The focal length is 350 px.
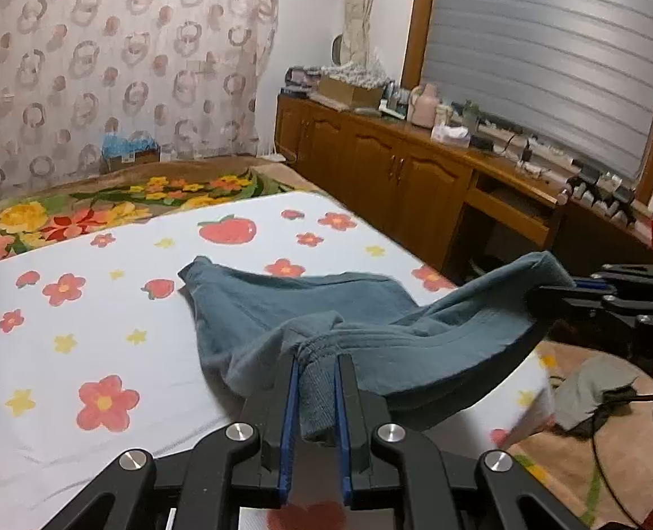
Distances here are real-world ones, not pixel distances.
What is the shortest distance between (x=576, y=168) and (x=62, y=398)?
5.509 ft

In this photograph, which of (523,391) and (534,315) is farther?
(523,391)

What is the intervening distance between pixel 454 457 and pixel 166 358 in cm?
24.3

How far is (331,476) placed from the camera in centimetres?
19.4

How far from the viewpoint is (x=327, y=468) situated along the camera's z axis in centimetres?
19.8

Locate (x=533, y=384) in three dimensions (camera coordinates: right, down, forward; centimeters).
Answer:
(20.3, 11.3, 28.3)

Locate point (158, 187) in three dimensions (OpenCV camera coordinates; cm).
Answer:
(-61.4, -29.1, 115.9)

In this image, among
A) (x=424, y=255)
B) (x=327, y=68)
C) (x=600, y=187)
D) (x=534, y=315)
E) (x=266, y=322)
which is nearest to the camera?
(x=534, y=315)

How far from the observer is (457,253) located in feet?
4.674

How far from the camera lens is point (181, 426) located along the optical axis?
20.5cm

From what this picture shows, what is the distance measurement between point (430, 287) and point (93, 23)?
218.1 centimetres

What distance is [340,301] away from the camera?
12.43 inches

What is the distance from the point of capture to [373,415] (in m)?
0.085

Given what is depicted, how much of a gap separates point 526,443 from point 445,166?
3.681 feet

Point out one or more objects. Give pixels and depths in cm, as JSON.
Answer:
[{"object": "flower-print bed sheet", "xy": [99, 297], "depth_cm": 29.3}, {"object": "wooden cabinet", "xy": [410, 179], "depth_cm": 148.2}]

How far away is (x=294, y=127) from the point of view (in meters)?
2.110

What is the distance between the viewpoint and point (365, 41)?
1876 mm

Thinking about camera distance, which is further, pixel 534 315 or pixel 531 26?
pixel 531 26
